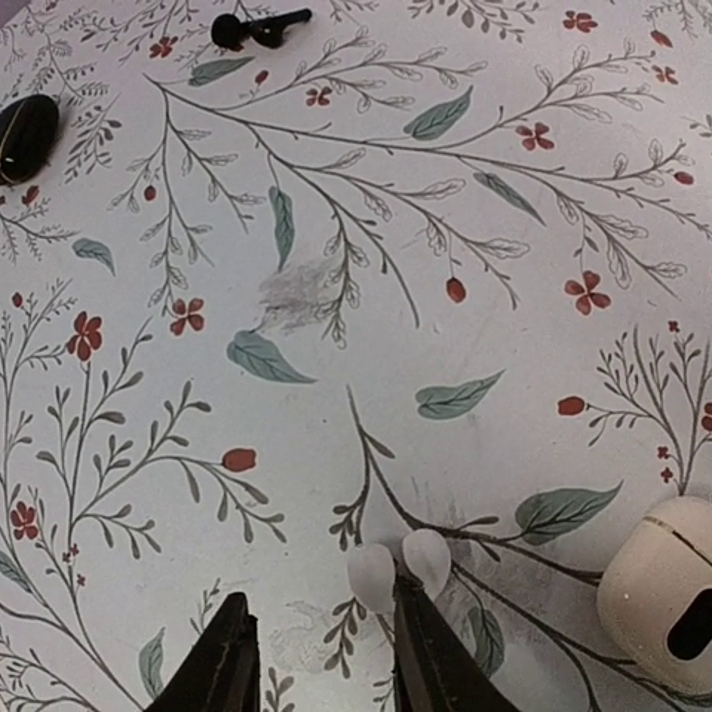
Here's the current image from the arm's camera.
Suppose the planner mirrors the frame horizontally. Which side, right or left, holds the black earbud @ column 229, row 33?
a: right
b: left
a
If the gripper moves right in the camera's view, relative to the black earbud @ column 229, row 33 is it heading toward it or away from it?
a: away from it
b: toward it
a
